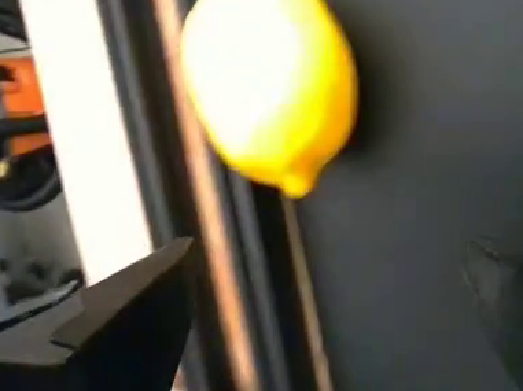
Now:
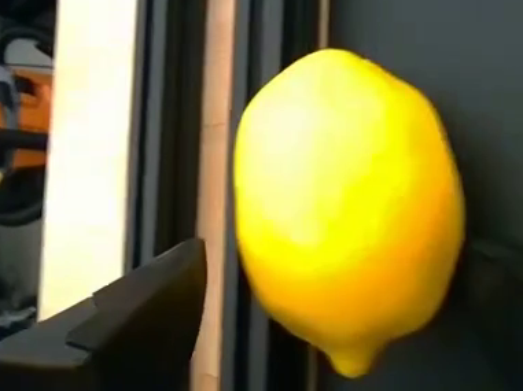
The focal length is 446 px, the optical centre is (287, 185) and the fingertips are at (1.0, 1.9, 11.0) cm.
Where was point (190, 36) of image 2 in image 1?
out of view
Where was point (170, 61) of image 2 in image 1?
[128, 8]
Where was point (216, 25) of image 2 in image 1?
out of view
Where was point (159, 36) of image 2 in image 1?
out of view
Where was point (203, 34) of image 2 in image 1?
out of view
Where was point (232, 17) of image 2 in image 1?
out of view
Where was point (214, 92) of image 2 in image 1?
[168, 27]
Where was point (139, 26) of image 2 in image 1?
out of view
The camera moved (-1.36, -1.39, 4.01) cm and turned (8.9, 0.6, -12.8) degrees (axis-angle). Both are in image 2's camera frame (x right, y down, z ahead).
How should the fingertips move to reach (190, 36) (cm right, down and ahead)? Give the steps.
Same point in image 1: out of view, so can't triangulate
Depth ~ 15.2 cm
Right of the camera = (x - centre x) * depth / focal length = (190 - 287) * 15.2 / 446 = -3.3 cm
Down from the camera = (y - centre y) * depth / focal length = (36 - 185) * 15.2 / 446 = -5.1 cm
From the fingertips = (right, down, depth) - fingertips = (-3.3, -5.1, 15.2) - (1.0, 1.9, 11.0) = (-4.3, -7.0, 4.2) cm
Between the fingers? no
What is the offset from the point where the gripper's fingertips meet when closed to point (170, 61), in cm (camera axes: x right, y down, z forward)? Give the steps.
Same point in image 1: (128, 8)
Lens distortion: small
Corrected for the turn = (128, 8) rotated by (-8.9, -0.6, 12.8) degrees = (165, 54)
Disparity in y = 54 - 61 = -7 px, too small to triangulate
Depth ~ 15.3 cm
Right of the camera = (x - centre x) * depth / focal length = (170 - 287) * 15.3 / 446 = -4.0 cm
Down from the camera = (y - centre y) * depth / focal length = (61 - 185) * 15.3 / 446 = -4.3 cm
From the fingertips = (right, down, depth) - fingertips = (-4.0, -4.3, 15.3) - (1.0, 1.9, 11.0) = (-5.0, -6.2, 4.3) cm
Between the fingers? no
